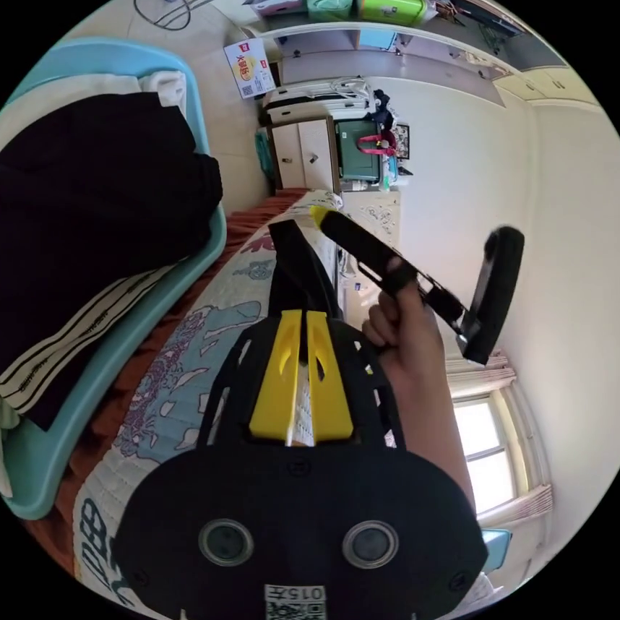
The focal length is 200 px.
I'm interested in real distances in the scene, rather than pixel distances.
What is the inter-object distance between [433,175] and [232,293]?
1.993 m

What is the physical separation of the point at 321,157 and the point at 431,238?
131.4 cm

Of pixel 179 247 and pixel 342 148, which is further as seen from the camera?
pixel 342 148

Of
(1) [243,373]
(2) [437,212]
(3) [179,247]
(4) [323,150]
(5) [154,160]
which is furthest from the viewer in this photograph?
(2) [437,212]

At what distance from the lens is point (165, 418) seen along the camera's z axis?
88 mm

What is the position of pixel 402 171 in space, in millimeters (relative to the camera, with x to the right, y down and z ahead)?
(718, -1052, 1238)

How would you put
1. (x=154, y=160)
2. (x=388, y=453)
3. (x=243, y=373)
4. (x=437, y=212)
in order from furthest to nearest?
(x=437, y=212) → (x=154, y=160) → (x=243, y=373) → (x=388, y=453)

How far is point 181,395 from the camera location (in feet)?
0.332

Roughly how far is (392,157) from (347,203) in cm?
50.1

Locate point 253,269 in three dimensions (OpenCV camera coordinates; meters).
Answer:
(-0.067, -0.048, 0.231)

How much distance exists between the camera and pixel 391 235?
5.496 ft

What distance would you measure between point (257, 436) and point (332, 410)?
1.09 inches

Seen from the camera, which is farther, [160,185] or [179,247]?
[179,247]

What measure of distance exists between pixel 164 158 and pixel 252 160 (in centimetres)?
102.5

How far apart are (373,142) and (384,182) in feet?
0.943

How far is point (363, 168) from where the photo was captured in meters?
1.163

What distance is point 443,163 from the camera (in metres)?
1.259

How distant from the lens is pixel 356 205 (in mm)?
1491

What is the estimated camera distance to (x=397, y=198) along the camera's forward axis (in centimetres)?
148.9

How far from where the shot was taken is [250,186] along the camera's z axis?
36.34 inches

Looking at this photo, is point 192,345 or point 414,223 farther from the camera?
point 414,223

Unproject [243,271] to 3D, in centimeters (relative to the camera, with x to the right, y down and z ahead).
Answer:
(-7.9, -4.6, 22.9)

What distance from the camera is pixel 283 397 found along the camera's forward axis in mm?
72
